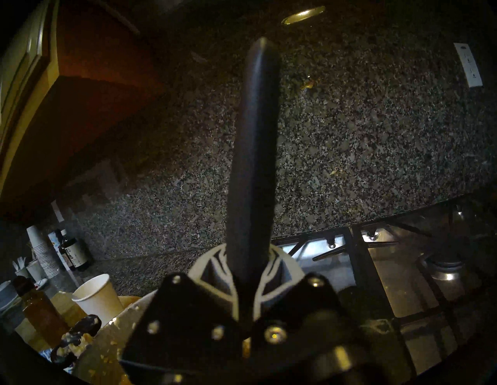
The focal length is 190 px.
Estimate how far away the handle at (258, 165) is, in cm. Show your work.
Actual size ≈ 1.8 cm
Opposite edges: (231, 164), (275, 167)
Size in the image = √((275 - 231)² + (167 - 164)²) = 44 px
Distance from the camera = focal length × actual size / size in the image = 190 × 1.8 / 44 = 7.8 cm
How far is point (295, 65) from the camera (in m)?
0.371
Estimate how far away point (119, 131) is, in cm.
53.8
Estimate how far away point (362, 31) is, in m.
0.312
